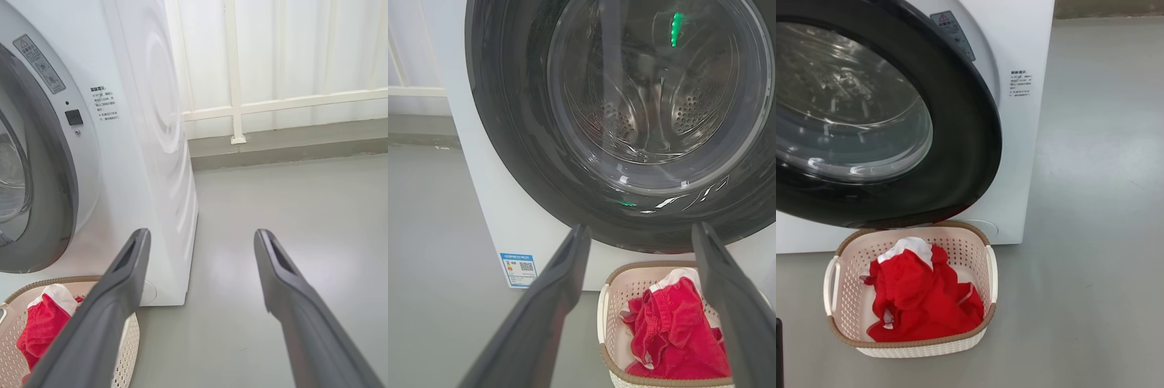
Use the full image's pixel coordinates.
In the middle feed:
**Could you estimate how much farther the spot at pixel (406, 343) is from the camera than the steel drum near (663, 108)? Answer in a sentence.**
The spot at pixel (406, 343) sits deeper in the scene than the steel drum near (663, 108), by 19.4 cm.

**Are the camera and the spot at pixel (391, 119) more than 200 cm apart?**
no

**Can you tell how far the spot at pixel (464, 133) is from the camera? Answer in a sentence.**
The spot at pixel (464, 133) sits 46.7 cm from the camera.

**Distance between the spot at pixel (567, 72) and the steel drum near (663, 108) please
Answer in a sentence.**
The straight-line distance between the spot at pixel (567, 72) and the steel drum near (663, 108) is 15.6 cm.

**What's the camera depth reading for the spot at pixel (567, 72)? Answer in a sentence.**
By my estimate, the spot at pixel (567, 72) is 41.3 cm from the camera.

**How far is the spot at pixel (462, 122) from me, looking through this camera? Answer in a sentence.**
In this image, the depth of the spot at pixel (462, 122) is roughly 45.9 cm.

